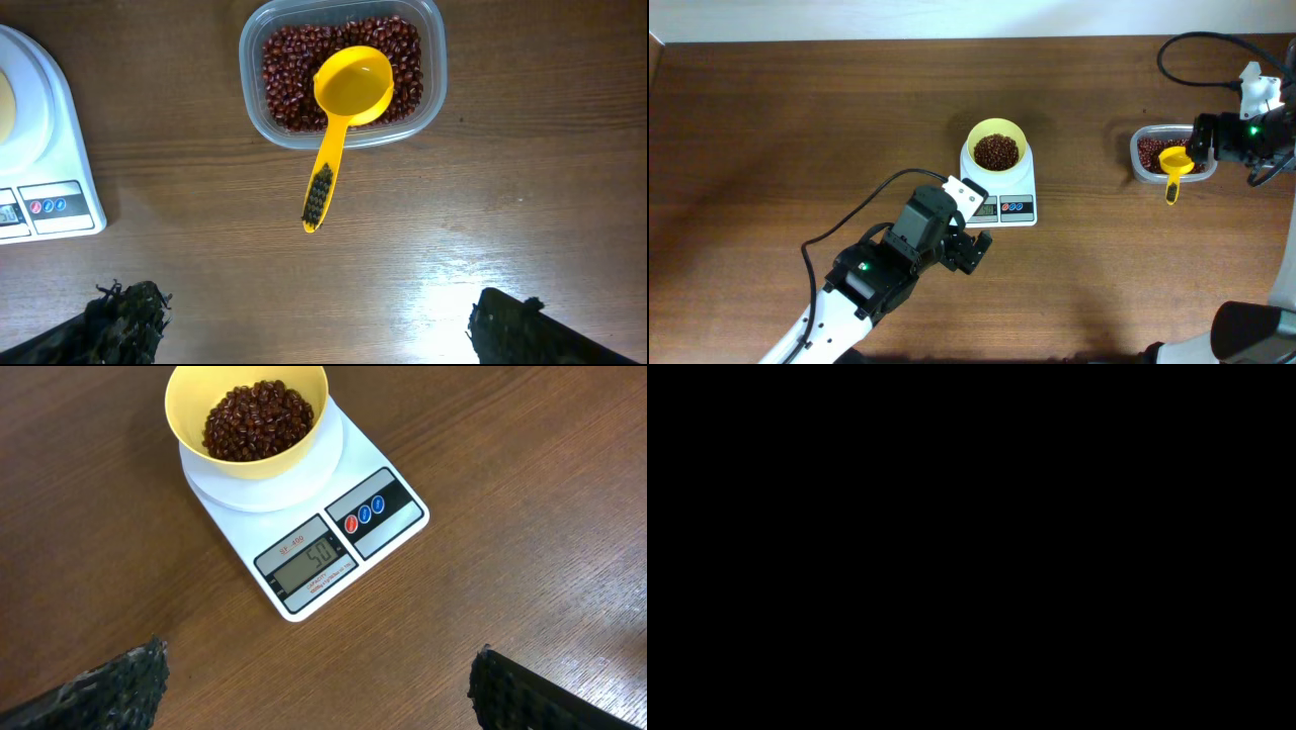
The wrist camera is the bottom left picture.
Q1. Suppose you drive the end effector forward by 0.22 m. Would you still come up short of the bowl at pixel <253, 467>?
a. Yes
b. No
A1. b

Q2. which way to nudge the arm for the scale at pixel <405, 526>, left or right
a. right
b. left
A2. a

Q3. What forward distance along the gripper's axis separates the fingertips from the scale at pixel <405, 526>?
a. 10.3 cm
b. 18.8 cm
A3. b

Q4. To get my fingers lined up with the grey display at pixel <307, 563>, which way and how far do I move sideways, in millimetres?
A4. Left: 13 mm

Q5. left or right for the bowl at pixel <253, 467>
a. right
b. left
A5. b

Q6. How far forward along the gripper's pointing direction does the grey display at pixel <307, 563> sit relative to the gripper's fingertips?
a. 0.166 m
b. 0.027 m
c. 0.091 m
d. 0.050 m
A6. a

